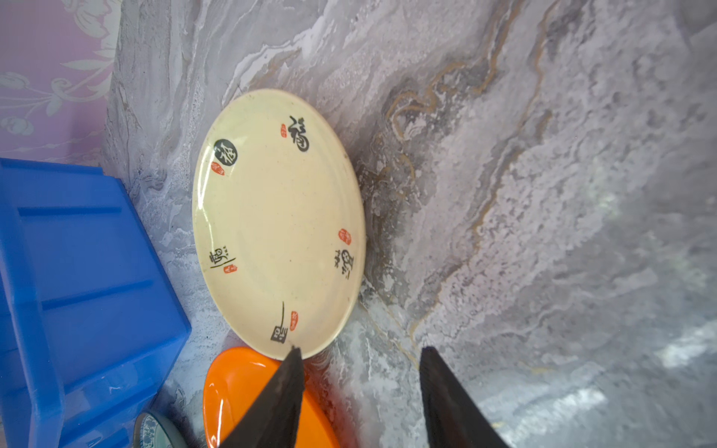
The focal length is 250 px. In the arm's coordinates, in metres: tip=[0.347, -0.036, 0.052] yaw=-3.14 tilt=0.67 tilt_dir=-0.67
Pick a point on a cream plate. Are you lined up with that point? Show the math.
Cream plate: pixel (277, 209)
Spot straight below the gripper: (402, 319)
Offset right in the image ≈ -0.085 m
Offset up in the image ≈ 0.052 m
Image right, in the arm's axes = (cos(yaw), sin(yaw)) = (cos(-3.14), sin(-3.14)) = (-1.000, -0.002)
Image up, in the arm's axes = (-sin(yaw), cos(yaw)) = (0.002, -1.000)
Move = offset right × image right + offset up × image up = -0.085 × (-1.000, -0.002) + 0.052 × (0.002, -1.000) = (0.085, -0.052) m
Target = tip + move = (0.347, -0.036) + (0.085, -0.052) = (0.432, -0.088) m
Length of the move = √(0.085² + (-0.052)²) = 0.100 m
Lined up (within 0.02 m)? 0.100 ≥ 0.02, so no
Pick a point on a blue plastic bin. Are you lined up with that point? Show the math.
Blue plastic bin: pixel (95, 324)
Spot straight below the gripper: (402, 319)
Offset right in the image ≈ -0.234 m
Offset up in the image ≈ -0.037 m
Image right, in the arm's axes = (cos(yaw), sin(yaw)) = (cos(-3.14), sin(-3.14)) = (-1.000, -0.002)
Image up, in the arm's axes = (-sin(yaw), cos(yaw)) = (0.002, -1.000)
Move = offset right × image right + offset up × image up = -0.234 × (-1.000, -0.002) + (-0.037) × (0.002, -1.000) = (0.234, 0.037) m
Target = tip + move = (0.347, -0.036) + (0.234, 0.037) = (0.581, 0.001) m
Length of the move = √(0.234² + 0.037²) = 0.237 m
Lined up (within 0.02 m)? 0.237 ≥ 0.02, so no
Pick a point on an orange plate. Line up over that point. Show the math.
Orange plate: pixel (240, 372)
Spot straight below the gripper: (402, 319)
Offset right in the image ≈ -0.123 m
Offset up in the image ≈ -0.064 m
Image right, in the arm's axes = (cos(yaw), sin(yaw)) = (cos(-3.14), sin(-3.14)) = (-1.000, -0.002)
Image up, in the arm's axes = (-sin(yaw), cos(yaw)) = (0.002, -1.000)
Move = offset right × image right + offset up × image up = -0.123 × (-1.000, -0.002) + (-0.064) × (0.002, -1.000) = (0.123, 0.064) m
Target = tip + move = (0.347, -0.036) + (0.123, 0.064) = (0.470, 0.028) m
Length of the move = √(0.123² + 0.064²) = 0.139 m
Lined up already (within 0.02 m)? 0.139 ≥ 0.02, so no
